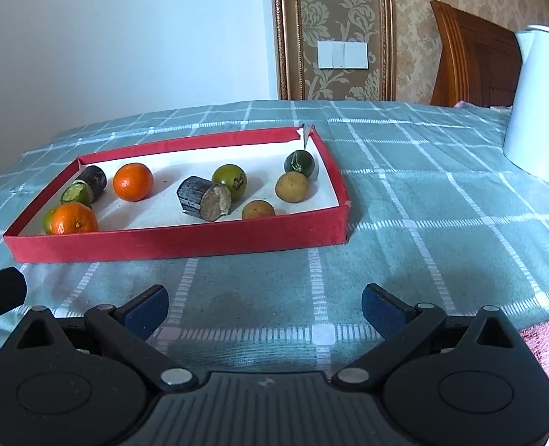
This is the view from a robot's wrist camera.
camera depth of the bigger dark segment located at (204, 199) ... 243 mm
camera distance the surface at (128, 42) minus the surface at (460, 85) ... -139 mm
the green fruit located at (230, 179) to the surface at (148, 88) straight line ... 747 mm
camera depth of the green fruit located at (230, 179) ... 269 mm
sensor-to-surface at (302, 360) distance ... 149 mm
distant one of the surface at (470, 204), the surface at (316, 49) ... The surface at (316, 49)
